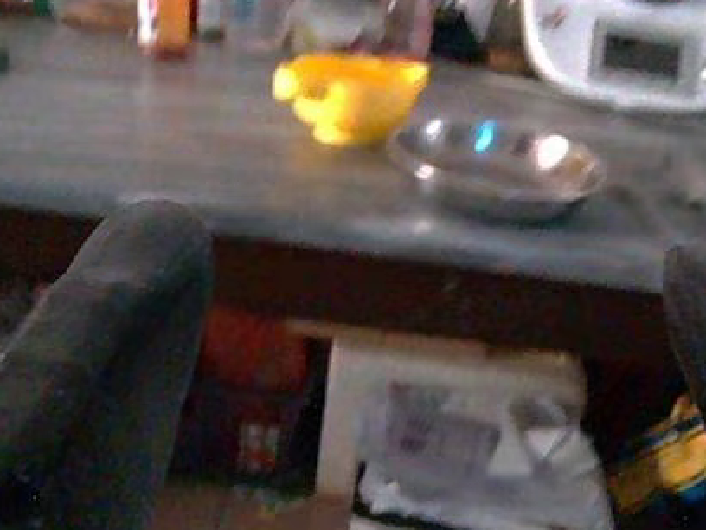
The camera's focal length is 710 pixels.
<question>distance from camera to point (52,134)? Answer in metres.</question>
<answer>0.514 m</answer>
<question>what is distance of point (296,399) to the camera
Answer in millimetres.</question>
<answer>1105 mm</answer>
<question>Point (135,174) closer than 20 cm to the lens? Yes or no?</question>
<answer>no</answer>
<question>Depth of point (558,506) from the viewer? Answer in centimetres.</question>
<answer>85.8 cm</answer>
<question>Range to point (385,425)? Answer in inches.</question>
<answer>37.3 in</answer>
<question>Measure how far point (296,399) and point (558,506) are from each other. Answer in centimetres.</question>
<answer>42.4 cm</answer>
